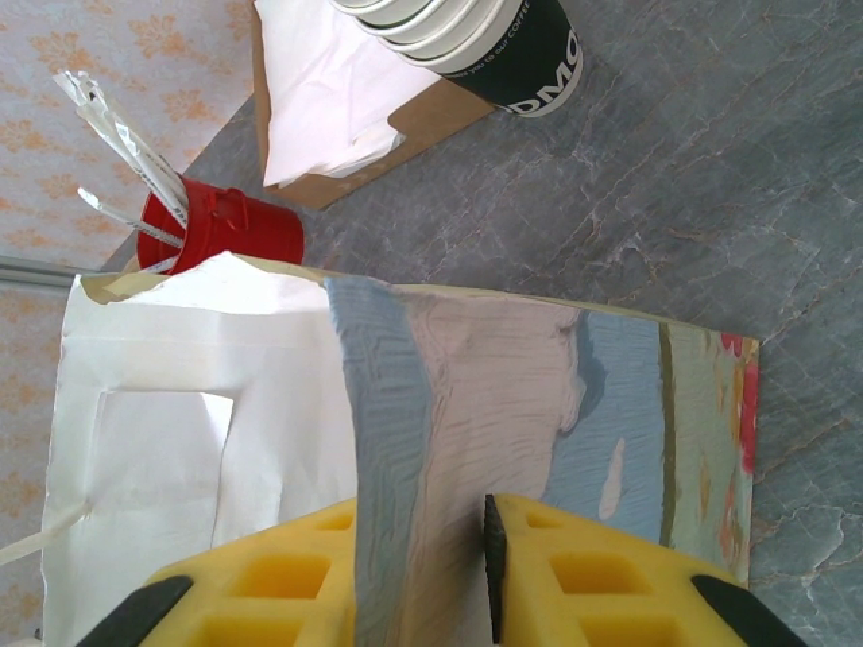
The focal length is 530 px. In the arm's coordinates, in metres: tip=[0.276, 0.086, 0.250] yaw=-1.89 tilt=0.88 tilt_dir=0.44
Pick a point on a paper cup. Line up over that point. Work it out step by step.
Paper cup: at (519, 61)
Where the gripper would land: (728, 432)
Offset right in the picture ≈ -0.077 m
Offset up in the picture ≈ 0.206 m
Picture right, in the arm's axes = (cos(yaw), sin(yaw)) = (cos(-1.89), sin(-1.89)) = (-0.314, -0.949)
Picture up, in the arm's axes = (-sin(yaw), cos(yaw)) = (0.949, -0.314)
Move = offset right × picture right + offset up × picture up = -0.077 × (-0.314, -0.949) + 0.206 × (0.949, -0.314) = (0.220, 0.008) m
New position = tip + move = (0.276, 0.086) + (0.220, 0.008) = (0.496, 0.094) m
Length of the move = √(0.220² + 0.008²) = 0.220 m
Already lined up (within 0.02 m)? 0.220 ≥ 0.02, so no
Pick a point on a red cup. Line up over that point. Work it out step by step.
Red cup: at (229, 221)
Where the gripper would land: (728, 432)
Offset right in the picture ≈ -0.350 m
Offset up in the picture ≈ 0.166 m
Picture right, in the arm's axes = (cos(yaw), sin(yaw)) = (cos(-1.89), sin(-1.89)) = (-0.314, -0.949)
Picture up, in the arm's axes = (-sin(yaw), cos(yaw)) = (0.949, -0.314)
Move = offset right × picture right + offset up × picture up = -0.350 × (-0.314, -0.949) + 0.166 × (0.949, -0.314) = (0.267, 0.280) m
New position = tip + move = (0.276, 0.086) + (0.267, 0.280) = (0.543, 0.366) m
Length of the move = √(0.267² + 0.280²) = 0.387 m
Already lined up (within 0.02 m)? 0.387 ≥ 0.02, so no
